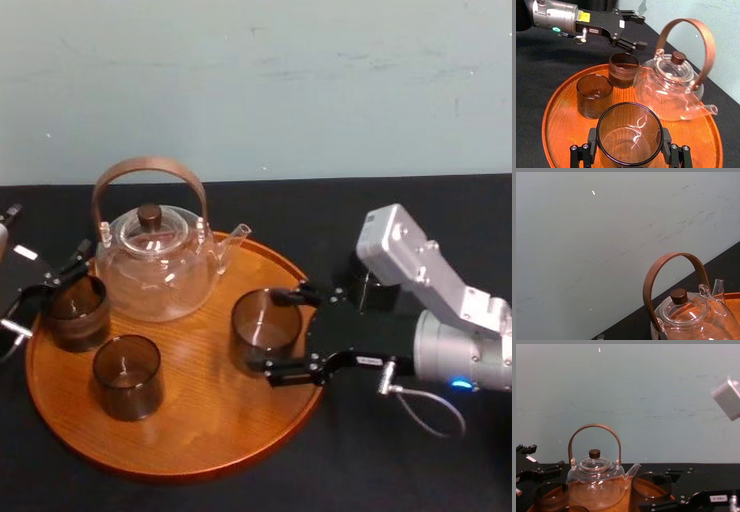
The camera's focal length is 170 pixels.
farther from lens, the point at (737, 2) or the point at (704, 151) = point at (737, 2)
spatial distance the point at (695, 128) to the point at (737, 2) (cm) = 31.9
true distance the point at (554, 116) to the point at (735, 121) (cm) = 38.6
true distance the point at (704, 151) to the point at (687, 107) (cm) = 8.4
the point at (554, 116) camera range (cm) = 30.1
viewer distance to the point at (695, 128) (cm) = 33.8
